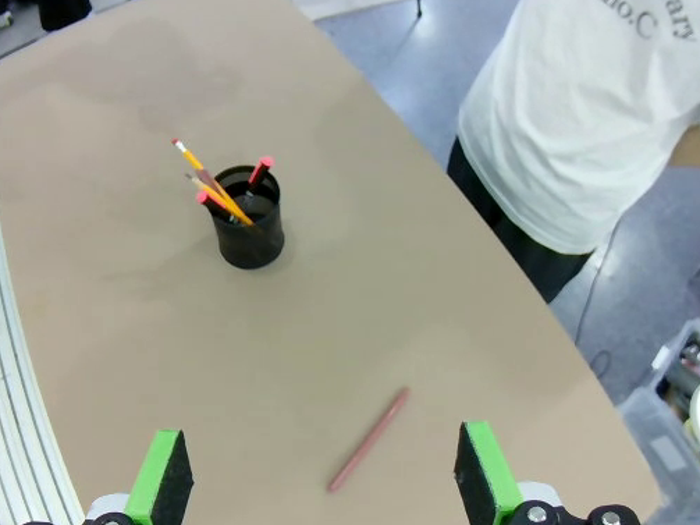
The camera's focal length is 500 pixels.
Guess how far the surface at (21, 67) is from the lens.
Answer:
30.4 inches from the camera.
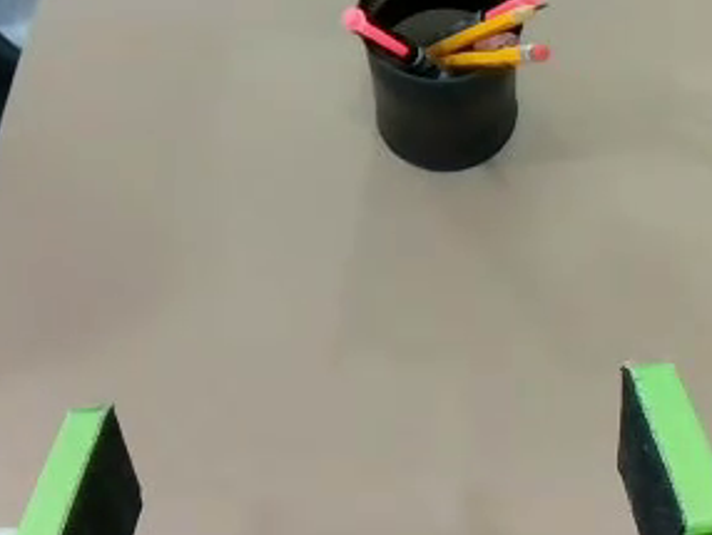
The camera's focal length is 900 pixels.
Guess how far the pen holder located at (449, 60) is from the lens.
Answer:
16.8 inches from the camera.
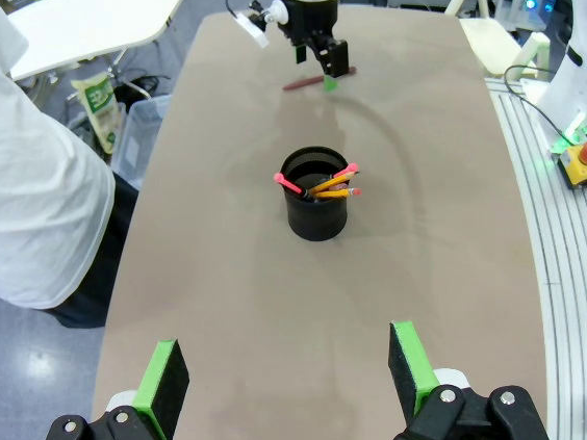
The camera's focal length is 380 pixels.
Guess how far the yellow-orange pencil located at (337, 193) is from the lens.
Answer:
16.7 inches from the camera.
